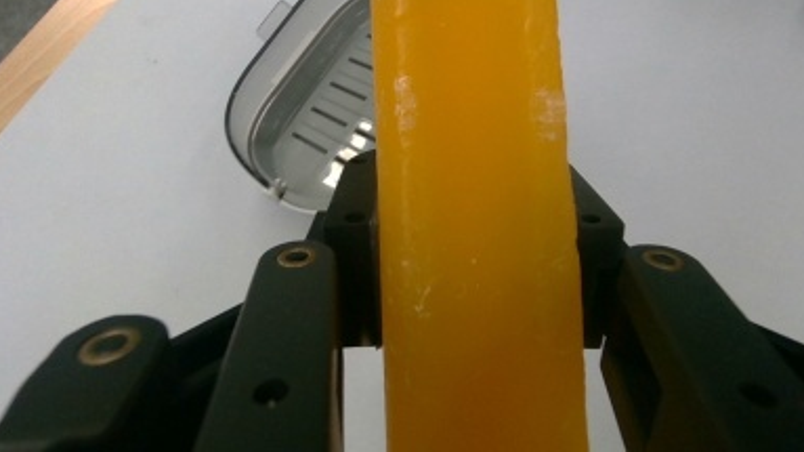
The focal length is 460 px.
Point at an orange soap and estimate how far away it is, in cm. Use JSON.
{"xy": [473, 200], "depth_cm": 7.6}
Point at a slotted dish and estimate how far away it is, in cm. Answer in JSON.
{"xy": [305, 125], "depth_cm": 22.8}
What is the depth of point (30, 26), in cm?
115.4
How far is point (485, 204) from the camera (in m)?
0.076
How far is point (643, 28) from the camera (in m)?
0.258
